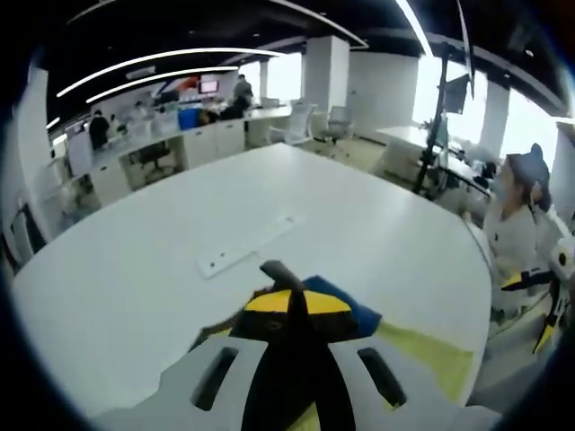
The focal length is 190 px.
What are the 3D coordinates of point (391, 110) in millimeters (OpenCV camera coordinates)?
(2345, -2451, 3757)

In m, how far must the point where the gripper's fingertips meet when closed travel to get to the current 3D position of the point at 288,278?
0.005

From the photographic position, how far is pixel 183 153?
1908mm

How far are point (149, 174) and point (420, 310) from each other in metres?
3.540

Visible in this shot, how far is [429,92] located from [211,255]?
4951 mm

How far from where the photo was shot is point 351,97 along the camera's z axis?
13.902 ft

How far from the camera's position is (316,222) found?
50.2 cm

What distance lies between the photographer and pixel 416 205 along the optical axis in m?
0.592

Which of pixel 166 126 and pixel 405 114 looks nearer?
pixel 166 126

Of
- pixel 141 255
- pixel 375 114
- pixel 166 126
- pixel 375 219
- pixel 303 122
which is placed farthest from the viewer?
pixel 375 114

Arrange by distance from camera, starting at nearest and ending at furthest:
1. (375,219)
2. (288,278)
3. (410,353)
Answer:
(288,278)
(410,353)
(375,219)

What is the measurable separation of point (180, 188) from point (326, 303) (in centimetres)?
72.9

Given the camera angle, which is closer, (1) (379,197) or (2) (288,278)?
(2) (288,278)

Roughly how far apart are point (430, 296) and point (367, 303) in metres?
0.153

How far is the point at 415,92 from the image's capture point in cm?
311.8

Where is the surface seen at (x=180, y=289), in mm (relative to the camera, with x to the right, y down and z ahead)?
(-227, 154, 304)

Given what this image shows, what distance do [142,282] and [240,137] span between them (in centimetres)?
228.7

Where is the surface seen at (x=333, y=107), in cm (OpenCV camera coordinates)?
(74.9, -201.6, 325.6)

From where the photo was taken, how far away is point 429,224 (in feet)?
1.637

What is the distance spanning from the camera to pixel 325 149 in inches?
143.44

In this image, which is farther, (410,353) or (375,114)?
(375,114)

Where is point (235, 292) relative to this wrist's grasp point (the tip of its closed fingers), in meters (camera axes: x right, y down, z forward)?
(-0.107, 0.099, 0.194)

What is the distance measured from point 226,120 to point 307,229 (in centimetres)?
215.8

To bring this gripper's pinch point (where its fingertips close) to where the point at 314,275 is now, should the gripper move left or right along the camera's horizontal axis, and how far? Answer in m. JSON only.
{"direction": "right", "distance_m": 0.042}

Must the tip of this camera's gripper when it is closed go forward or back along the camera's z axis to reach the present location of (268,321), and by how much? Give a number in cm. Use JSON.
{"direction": "back", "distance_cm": 5.1}

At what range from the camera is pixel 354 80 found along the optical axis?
3.931 metres

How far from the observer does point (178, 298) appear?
28.7 cm
